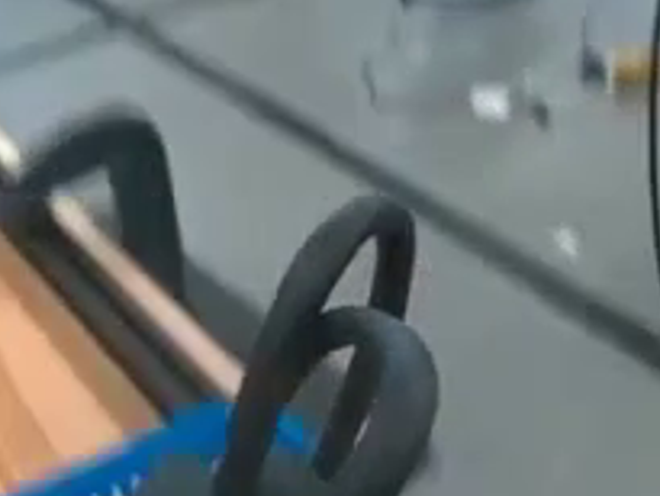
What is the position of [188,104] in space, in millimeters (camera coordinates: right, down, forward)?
(-348, -346, 2543)

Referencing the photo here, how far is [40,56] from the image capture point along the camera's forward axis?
283.8 centimetres

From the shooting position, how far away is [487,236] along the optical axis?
6.672 feet

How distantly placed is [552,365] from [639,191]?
549mm

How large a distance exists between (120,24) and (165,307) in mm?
2678

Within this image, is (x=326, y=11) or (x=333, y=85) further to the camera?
(x=326, y=11)

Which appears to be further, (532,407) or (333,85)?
(333,85)

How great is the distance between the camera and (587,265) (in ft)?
6.423

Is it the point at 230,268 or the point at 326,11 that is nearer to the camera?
the point at 230,268

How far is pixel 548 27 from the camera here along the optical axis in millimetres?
2768

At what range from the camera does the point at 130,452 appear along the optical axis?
0.311 meters

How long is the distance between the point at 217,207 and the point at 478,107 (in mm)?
659

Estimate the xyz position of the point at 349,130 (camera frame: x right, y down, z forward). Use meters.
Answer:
(0.031, -0.257, 2.393)

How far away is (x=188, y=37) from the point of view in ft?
9.394

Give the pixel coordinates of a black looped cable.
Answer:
[333,378]

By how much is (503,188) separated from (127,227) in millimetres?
1688

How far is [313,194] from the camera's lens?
2185mm

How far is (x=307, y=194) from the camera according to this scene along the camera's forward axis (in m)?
2.187
